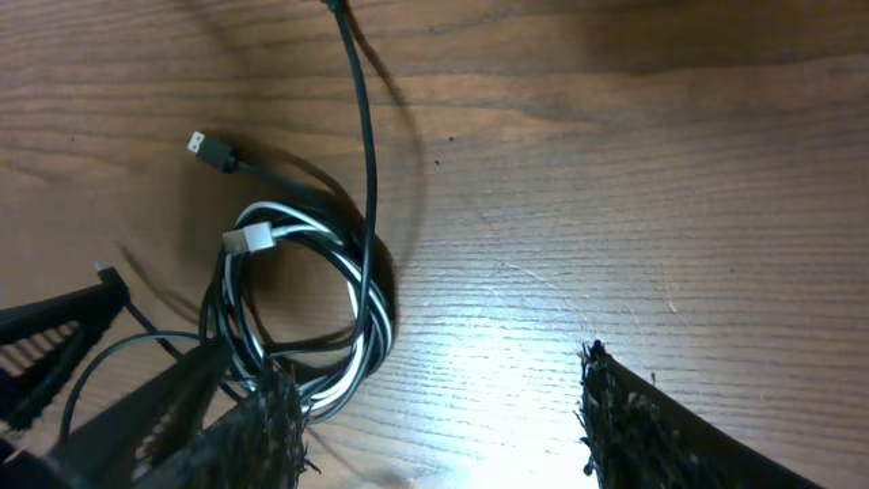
Question: How far is it from the fingertips to the coil at (x=306, y=294) in inches? Roughly is fine.
Answer: The coil at (x=306, y=294) is 7 in away.

